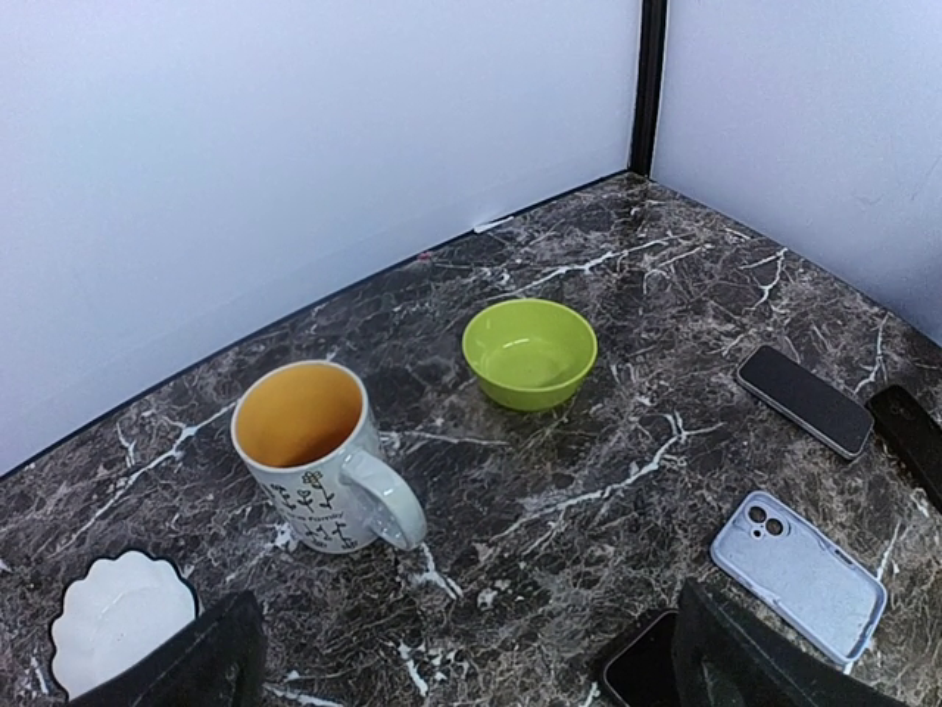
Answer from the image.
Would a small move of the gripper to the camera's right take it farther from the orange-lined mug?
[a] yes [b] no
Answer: [a]
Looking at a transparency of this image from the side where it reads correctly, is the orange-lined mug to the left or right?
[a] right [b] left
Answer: [b]
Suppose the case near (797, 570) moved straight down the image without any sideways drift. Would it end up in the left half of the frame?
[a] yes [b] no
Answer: [b]
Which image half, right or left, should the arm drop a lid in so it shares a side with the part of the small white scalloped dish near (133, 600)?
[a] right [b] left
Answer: [b]
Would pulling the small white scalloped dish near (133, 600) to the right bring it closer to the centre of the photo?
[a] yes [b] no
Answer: [a]
